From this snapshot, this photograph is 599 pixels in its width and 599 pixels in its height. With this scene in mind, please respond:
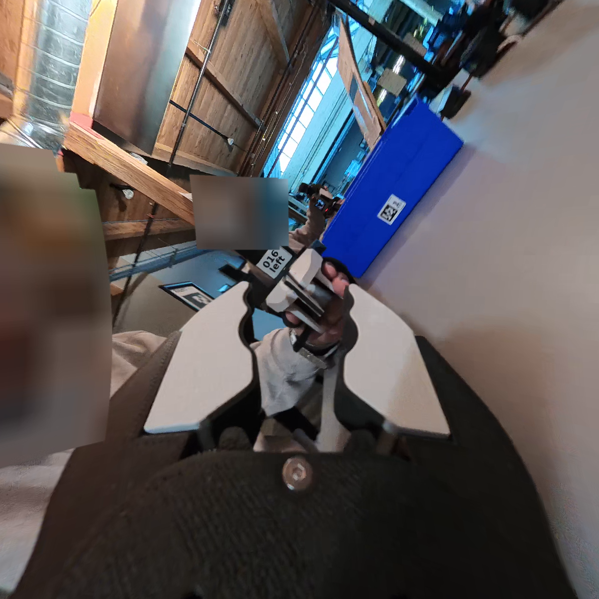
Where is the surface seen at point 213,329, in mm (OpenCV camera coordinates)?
(-32, 11, 94)

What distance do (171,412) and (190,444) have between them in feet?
0.034

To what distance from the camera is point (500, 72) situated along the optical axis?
1.392 feet

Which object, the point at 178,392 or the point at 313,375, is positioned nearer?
the point at 178,392

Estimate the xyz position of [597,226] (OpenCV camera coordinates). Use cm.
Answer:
(15.1, -3.7, 12.7)

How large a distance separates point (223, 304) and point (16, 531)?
0.967 feet

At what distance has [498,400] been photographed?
123 mm

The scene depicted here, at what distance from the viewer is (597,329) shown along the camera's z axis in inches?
4.06

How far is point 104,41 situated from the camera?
182.2cm

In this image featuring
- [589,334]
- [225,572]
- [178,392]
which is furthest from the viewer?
[589,334]

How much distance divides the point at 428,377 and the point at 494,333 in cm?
10.2

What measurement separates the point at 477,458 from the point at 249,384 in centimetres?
5.9

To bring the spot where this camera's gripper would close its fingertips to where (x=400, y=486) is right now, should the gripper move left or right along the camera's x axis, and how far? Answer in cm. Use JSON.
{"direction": "right", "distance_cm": 2.0}

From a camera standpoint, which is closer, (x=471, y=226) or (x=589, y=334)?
(x=589, y=334)

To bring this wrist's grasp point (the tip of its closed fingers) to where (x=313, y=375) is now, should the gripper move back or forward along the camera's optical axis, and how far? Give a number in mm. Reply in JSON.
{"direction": "forward", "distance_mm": 264}

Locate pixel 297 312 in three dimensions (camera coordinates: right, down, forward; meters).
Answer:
(-0.002, 0.011, 0.208)

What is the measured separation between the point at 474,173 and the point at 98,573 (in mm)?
394

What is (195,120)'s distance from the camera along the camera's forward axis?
3978 mm

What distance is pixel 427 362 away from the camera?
8.2 cm

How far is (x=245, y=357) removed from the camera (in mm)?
82

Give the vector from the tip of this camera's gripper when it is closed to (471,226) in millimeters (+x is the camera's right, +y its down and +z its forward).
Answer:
(159, -60, 86)

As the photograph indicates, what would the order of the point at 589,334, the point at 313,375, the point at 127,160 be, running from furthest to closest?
1. the point at 127,160
2. the point at 313,375
3. the point at 589,334

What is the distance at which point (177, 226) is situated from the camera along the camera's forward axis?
4856mm

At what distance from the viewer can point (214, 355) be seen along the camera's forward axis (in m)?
0.083

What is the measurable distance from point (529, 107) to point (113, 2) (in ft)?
9.268

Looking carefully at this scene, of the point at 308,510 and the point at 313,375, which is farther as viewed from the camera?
the point at 313,375

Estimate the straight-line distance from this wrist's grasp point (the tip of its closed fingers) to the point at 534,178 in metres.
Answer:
0.203
